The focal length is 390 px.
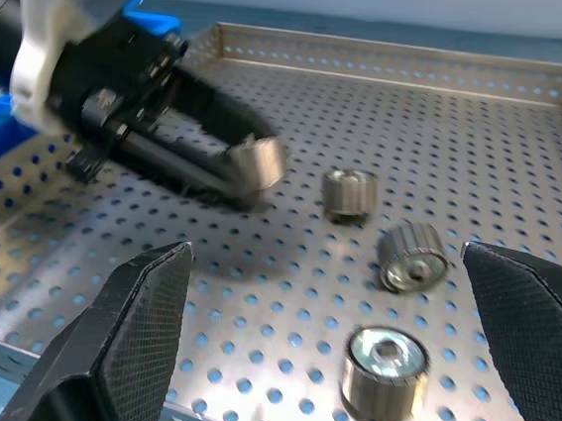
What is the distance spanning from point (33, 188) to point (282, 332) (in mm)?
198

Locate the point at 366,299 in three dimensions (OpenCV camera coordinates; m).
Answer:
(0.046, 0.048, 0.212)

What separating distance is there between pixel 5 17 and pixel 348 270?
0.664 ft

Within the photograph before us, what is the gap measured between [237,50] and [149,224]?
0.999ft

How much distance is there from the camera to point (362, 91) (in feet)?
1.334

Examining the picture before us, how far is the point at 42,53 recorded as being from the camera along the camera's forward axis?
0.155 meters

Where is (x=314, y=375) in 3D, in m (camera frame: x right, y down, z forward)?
(0.015, 0.076, 0.180)

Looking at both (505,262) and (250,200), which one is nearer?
(505,262)

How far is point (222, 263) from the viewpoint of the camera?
230mm

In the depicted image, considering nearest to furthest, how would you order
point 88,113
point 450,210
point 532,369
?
point 532,369
point 88,113
point 450,210

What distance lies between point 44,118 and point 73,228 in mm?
96

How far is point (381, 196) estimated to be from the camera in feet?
0.902

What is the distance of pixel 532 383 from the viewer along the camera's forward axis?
7.4cm

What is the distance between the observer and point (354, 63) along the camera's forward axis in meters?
0.439

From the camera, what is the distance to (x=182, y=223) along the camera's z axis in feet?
0.830

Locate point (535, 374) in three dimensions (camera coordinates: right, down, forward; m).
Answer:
(0.048, 0.031, 0.073)

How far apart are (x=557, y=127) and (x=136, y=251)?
1.232ft

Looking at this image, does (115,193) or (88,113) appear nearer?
(88,113)

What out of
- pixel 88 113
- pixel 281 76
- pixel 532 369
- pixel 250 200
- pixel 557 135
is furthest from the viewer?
pixel 281 76

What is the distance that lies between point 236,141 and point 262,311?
0.329 feet

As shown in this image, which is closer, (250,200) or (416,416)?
(416,416)

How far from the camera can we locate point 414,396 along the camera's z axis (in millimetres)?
159

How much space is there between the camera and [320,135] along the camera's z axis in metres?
0.340
